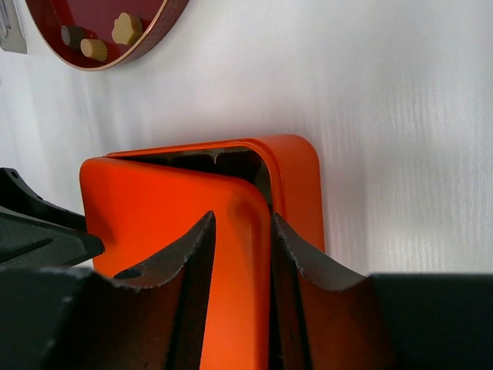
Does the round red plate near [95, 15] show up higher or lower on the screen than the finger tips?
higher
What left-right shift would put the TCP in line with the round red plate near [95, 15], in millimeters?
158mm to the left
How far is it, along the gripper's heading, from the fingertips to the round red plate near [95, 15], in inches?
10.0in
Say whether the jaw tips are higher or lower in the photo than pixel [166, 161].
lower
